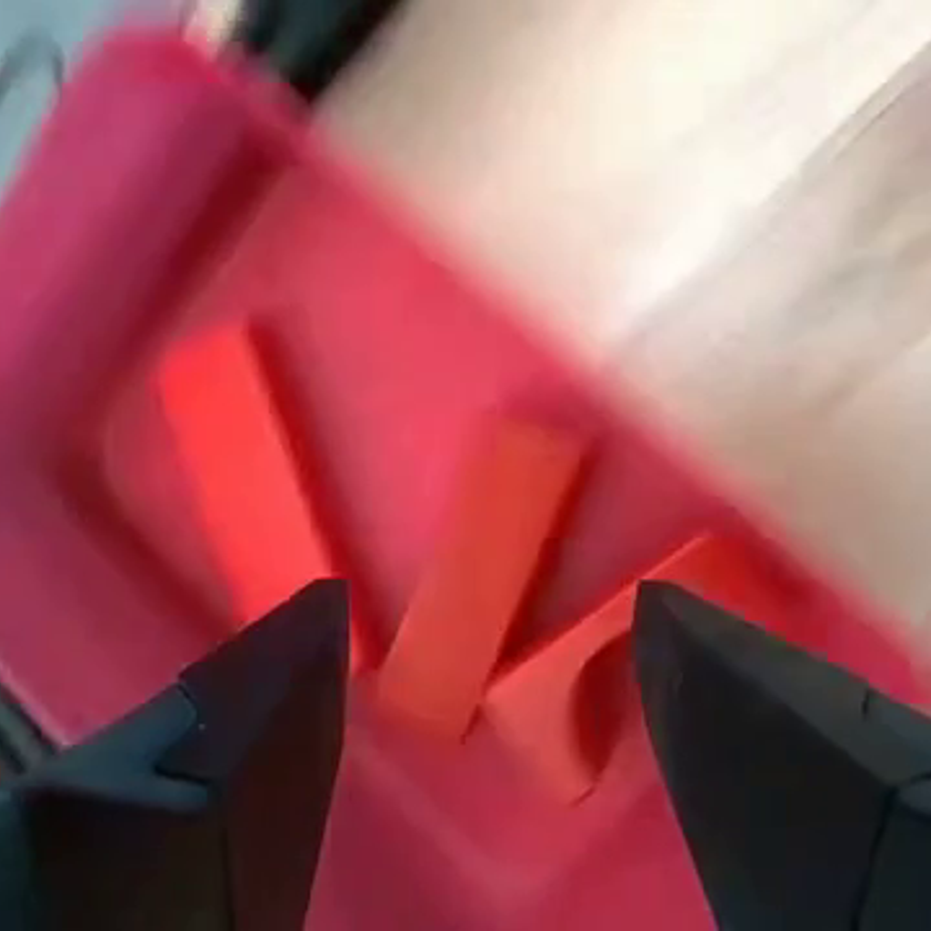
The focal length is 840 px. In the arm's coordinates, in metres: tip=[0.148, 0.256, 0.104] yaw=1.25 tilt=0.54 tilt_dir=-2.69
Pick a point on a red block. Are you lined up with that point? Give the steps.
Red block: pixel (497, 534)
Going straight down, the gripper lands at: (619, 565)
Gap right in the image ≈ -0.026 m
Gap up in the image ≈ 0.007 m
Image right, in the arm's axes = (cos(yaw), sin(yaw)) = (cos(1.25), sin(1.25)) = (0.315, 0.949)
Image up, in the arm's axes = (-sin(yaw), cos(yaw)) = (-0.949, 0.315)
Move = gap right × image right + gap up × image up = -0.026 × (0.315, 0.949) + 0.007 × (-0.949, 0.315) = (-0.015, -0.022) m
New position = tip + move = (0.148, 0.256) + (-0.015, -0.022) = (0.133, 0.234) m
Length of the move = √((-0.015)² + (-0.022)²) = 0.027 m
Lined up (within 0.02 m)? 0.027 ≥ 0.02, so no
